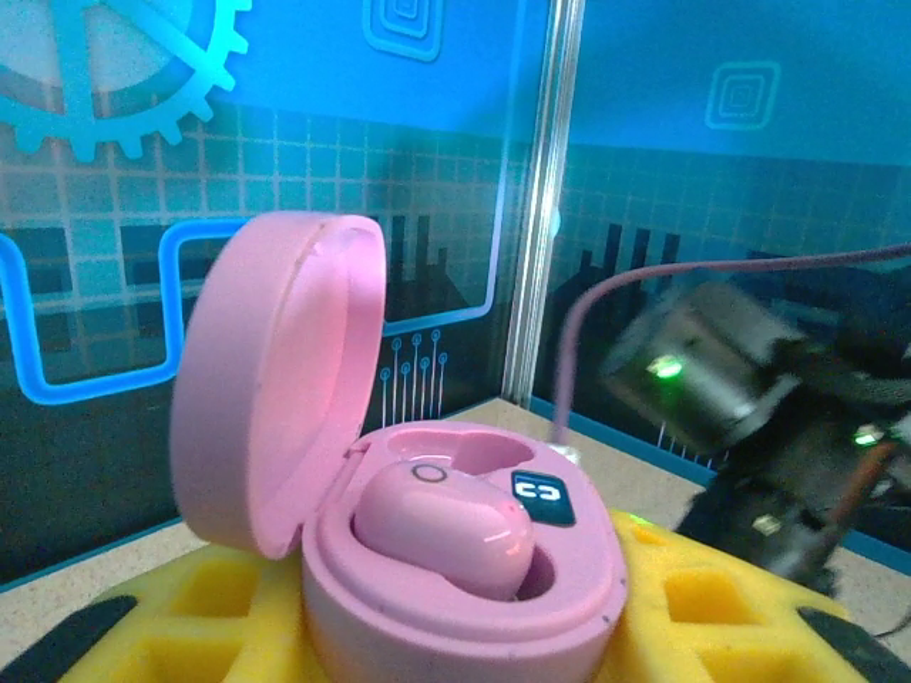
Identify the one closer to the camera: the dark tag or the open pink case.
the open pink case

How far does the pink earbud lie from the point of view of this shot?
2 in

